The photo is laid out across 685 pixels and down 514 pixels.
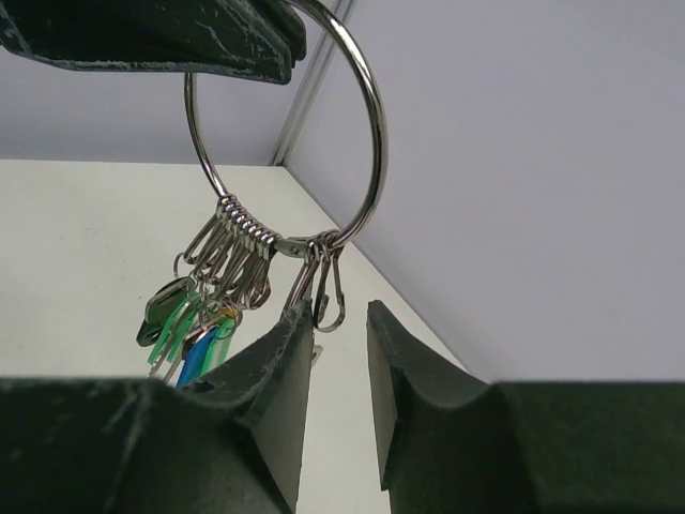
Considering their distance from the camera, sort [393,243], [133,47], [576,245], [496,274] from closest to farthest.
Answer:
[133,47] → [576,245] → [496,274] → [393,243]

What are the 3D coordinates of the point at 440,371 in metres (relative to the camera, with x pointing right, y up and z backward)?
(0.020, -0.022, -0.084)

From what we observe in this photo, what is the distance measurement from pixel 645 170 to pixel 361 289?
1.462 feet

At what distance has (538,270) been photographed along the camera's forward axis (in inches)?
24.80

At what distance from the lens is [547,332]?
2.075ft

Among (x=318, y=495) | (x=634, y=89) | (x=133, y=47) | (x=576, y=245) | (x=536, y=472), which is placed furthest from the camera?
(x=576, y=245)

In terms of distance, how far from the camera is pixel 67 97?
24.95 inches

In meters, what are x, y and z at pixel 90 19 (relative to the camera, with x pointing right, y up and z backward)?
(-0.078, 0.074, -0.126)

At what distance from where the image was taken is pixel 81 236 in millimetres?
544

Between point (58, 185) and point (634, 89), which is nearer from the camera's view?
point (634, 89)

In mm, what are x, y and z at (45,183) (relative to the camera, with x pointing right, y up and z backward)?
(-423, 108, -584)

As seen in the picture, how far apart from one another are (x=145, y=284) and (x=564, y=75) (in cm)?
63.2

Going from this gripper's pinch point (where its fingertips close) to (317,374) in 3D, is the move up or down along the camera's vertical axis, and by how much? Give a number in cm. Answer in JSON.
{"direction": "down", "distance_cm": 13.3}

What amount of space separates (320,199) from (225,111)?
26.4 centimetres

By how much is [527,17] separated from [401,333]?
2.157 ft

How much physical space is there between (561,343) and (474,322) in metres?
0.138

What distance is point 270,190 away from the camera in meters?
0.854

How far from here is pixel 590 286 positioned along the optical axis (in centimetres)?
58.5

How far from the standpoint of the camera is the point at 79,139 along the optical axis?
687mm

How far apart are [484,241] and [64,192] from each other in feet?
2.096

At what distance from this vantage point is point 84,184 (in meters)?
0.618

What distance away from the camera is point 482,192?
2.213ft

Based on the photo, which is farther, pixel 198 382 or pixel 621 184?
pixel 621 184

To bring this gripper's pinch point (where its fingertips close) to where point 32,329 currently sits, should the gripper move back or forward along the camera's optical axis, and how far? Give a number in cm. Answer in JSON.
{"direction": "forward", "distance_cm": 27.5}

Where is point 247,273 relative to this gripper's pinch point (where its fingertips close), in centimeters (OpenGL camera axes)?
(-3.9, 1.2, -2.4)

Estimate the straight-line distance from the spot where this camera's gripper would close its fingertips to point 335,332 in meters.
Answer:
0.486

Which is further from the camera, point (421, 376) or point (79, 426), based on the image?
point (421, 376)
